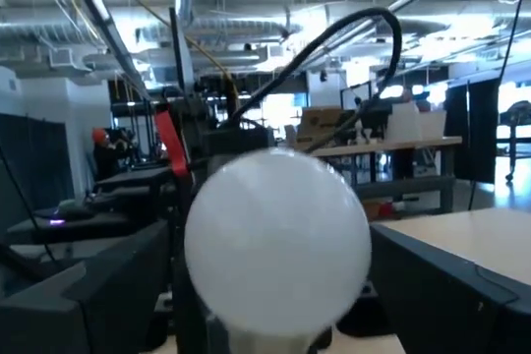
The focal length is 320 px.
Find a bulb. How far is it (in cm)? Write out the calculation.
Pixel: (277, 239)
Edge pixels: (185, 243), (370, 243)
Apparent size = 370 − 185 = 185 px
Physical size ≈ 5.9 cm
Depth = focal length × physical size ÷ apparent size = 320 × 5.9 ÷ 185 = 10.2 cm
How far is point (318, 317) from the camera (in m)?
0.096
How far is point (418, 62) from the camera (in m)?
5.467
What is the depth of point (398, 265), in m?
0.086
